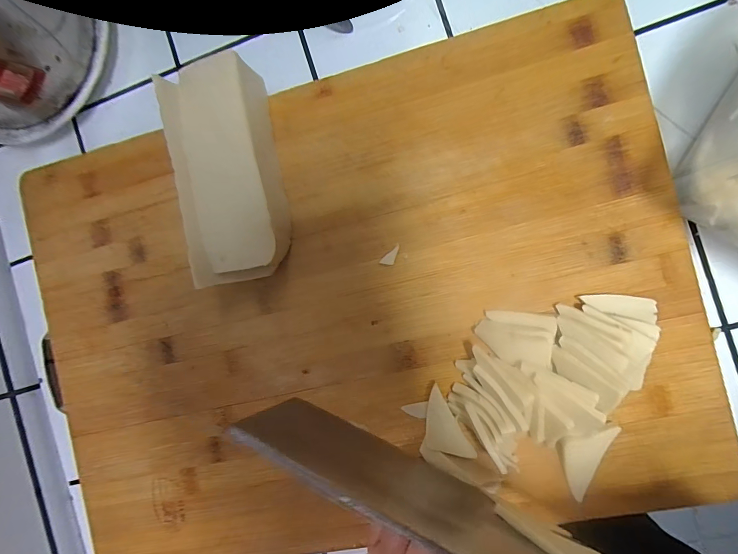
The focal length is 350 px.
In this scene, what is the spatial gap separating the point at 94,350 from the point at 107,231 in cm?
9.1

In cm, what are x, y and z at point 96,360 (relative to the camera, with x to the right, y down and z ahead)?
(-20.4, 6.2, 26.6)

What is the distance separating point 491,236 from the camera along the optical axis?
0.748 ft

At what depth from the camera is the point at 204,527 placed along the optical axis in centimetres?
25.4

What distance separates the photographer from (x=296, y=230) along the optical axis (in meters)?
0.24

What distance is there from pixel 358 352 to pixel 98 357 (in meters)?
0.20

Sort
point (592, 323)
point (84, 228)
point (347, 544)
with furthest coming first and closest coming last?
1. point (84, 228)
2. point (347, 544)
3. point (592, 323)

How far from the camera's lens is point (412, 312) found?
23.7 centimetres

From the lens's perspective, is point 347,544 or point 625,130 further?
point 347,544

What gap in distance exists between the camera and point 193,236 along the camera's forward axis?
215 millimetres

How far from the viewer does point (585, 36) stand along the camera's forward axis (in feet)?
0.71

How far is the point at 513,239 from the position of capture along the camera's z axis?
0.741 ft

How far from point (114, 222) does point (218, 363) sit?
0.13 metres

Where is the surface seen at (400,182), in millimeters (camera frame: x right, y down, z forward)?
(21, -63, 236)

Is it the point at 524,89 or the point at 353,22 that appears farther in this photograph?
the point at 353,22

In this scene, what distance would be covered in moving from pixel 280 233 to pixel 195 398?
134mm

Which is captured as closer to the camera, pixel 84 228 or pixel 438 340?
pixel 438 340

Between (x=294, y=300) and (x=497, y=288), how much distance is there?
0.14 meters

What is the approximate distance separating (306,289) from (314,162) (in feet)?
0.29

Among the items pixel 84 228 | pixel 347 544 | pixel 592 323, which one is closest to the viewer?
pixel 592 323

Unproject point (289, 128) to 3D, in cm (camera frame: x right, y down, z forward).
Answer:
(-5.5, -10.3, 24.6)

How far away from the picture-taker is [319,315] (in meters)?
0.24

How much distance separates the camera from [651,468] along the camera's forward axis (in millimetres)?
216
